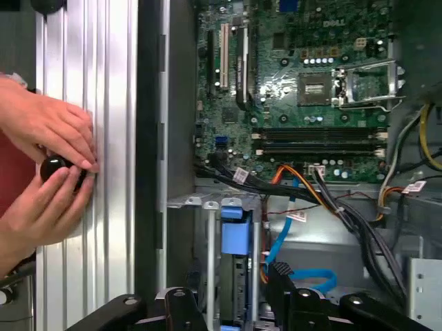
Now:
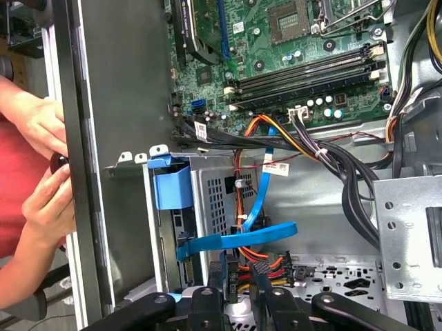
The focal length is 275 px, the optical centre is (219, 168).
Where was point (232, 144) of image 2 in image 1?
[264, 190]
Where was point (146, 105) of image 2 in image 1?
[183, 138]
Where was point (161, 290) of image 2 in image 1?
[212, 320]
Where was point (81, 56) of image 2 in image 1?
[162, 101]
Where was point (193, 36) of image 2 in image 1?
[245, 90]
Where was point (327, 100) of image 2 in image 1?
[339, 162]
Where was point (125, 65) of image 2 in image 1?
[177, 102]
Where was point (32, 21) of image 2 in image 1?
out of view
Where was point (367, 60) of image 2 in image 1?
[372, 138]
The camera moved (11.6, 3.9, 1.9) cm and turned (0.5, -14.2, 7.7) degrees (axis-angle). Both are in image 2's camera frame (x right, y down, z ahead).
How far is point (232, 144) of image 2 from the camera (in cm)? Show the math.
Match in image 1: (264, 190)
Lens distortion: small
Without the rotation = (264, 190) rotated by (-0.5, 14.2, -7.7) degrees = (341, 183)
Disparity in x = 341 - 232 = 109 px
Pixels from centre = 341 - 219 = 122 px
Depth = (focal length * move right - pixels from centre * move ahead) / disparity = (275 * 11.6 - 122 * 1.9) / 109 = (3190 - 231.8) / 109 = 2958.2 / 109 = 27.1 cm
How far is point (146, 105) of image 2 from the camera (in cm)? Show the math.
Match in image 1: (183, 138)
Lens distortion: small
Without the rotation = (183, 138) rotated by (-0.5, 14.2, -7.7) degrees = (248, 141)
Disparity in x = 248 - 146 = 102 px
Pixels from centre = 248 - 219 = 29 px
Depth = (focal length * move right - pixels from centre * move ahead) / disparity = (275 * 11.6 - 29 * 1.9) / 102 = (3190 - 55.1) / 102 = 3134.9 / 102 = 30.7 cm
